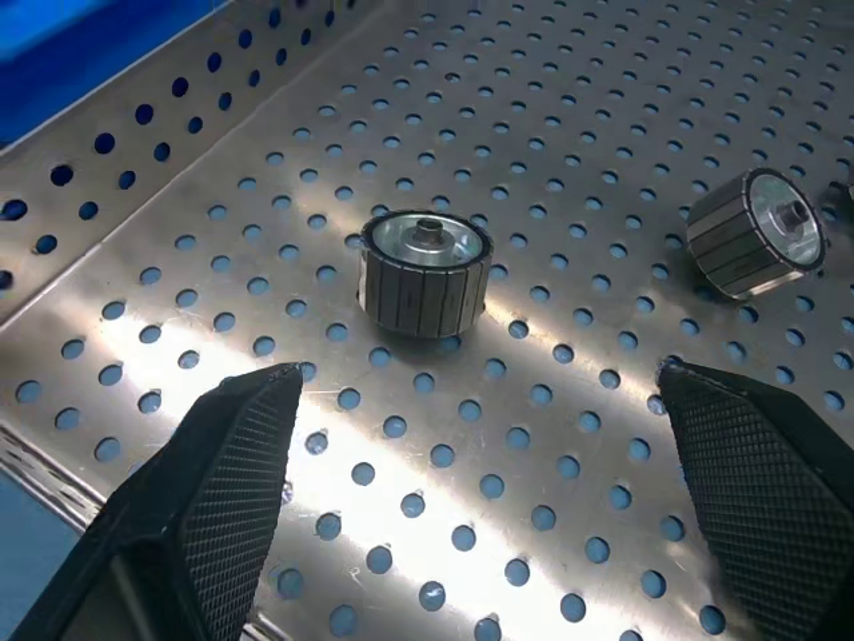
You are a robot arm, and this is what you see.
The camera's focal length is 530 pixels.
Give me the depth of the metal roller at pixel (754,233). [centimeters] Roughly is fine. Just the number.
16

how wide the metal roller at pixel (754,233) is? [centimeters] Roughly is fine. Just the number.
4

